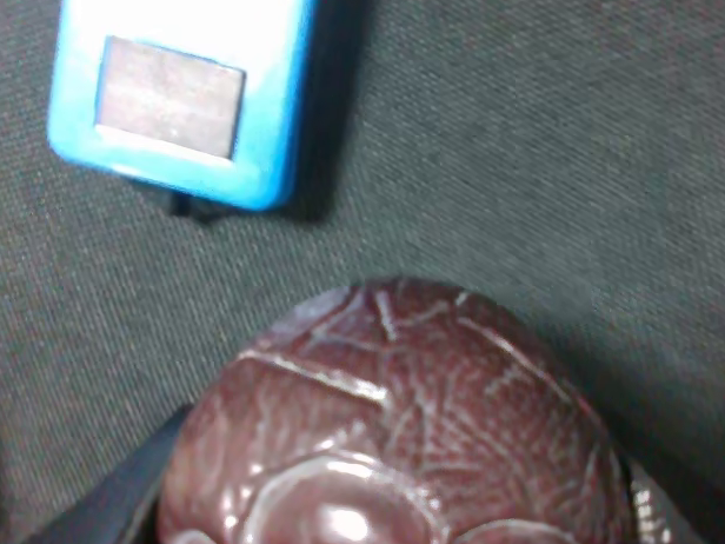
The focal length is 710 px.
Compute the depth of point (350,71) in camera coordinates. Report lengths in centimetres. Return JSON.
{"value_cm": 17.2}
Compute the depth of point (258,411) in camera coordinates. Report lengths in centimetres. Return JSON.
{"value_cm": 8.1}
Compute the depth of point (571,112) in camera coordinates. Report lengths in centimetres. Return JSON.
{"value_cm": 16.5}
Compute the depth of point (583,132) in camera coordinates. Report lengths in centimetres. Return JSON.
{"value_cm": 16.5}
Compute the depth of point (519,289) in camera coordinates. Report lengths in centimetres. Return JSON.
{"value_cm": 17.5}
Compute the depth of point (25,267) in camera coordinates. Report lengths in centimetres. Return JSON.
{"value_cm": 19.7}
